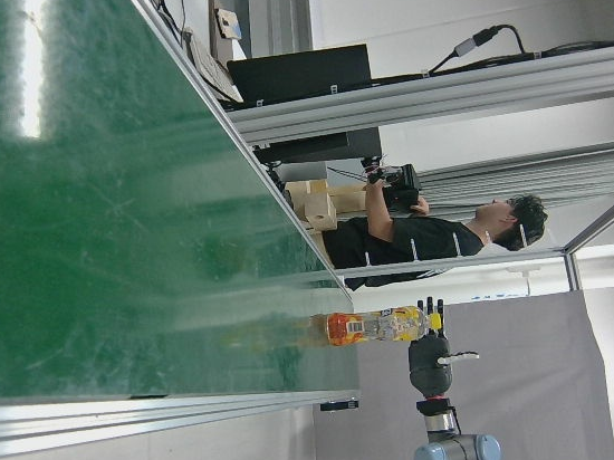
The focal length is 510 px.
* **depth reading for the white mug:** Not in the image.
* **deeper of the point at 122,85 and the point at 489,393:** The point at 489,393.
* **est. distance the point at 182,191 to the point at 51,3:** 6.0 in.
